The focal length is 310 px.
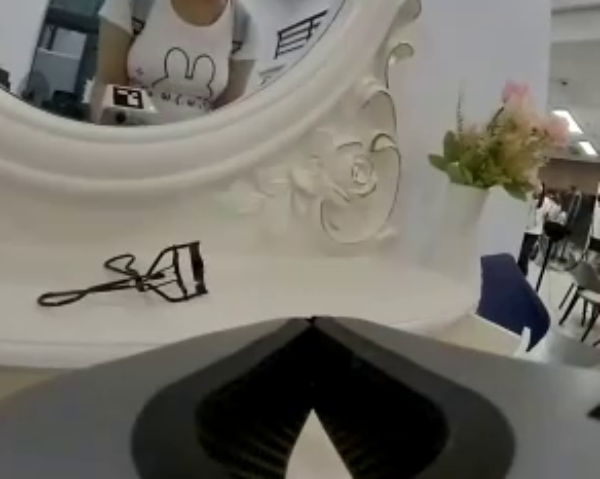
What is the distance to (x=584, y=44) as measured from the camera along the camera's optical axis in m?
1.798

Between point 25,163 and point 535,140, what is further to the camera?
point 535,140

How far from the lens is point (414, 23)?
30.6 cm

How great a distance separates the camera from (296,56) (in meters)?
0.252

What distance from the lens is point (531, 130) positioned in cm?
30.2

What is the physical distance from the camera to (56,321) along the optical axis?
14.1 centimetres

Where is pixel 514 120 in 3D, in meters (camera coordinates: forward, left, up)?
(0.299, -0.254, 0.128)

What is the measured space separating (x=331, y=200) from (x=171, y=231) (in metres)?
0.156

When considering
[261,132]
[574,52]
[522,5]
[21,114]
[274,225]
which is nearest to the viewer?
[21,114]

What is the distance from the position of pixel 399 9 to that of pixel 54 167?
369 millimetres

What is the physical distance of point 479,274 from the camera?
393 mm

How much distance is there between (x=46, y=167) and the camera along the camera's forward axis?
17.3 cm

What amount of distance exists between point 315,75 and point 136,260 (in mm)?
219

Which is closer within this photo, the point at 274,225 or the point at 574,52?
the point at 274,225

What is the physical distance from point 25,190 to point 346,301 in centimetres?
25.2

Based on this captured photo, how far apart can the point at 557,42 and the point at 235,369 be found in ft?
11.469

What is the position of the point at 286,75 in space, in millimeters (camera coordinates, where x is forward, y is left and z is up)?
(246, 13, 144)

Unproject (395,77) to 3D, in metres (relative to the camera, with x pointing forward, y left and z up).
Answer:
(0.320, -0.114, 0.187)

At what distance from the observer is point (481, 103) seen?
1.530 feet

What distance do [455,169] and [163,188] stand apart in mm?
335

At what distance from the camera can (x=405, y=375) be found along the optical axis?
0.072 m

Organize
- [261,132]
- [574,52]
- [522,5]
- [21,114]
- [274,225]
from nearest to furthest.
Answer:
[21,114], [261,132], [274,225], [522,5], [574,52]

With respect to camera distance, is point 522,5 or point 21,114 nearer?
point 21,114
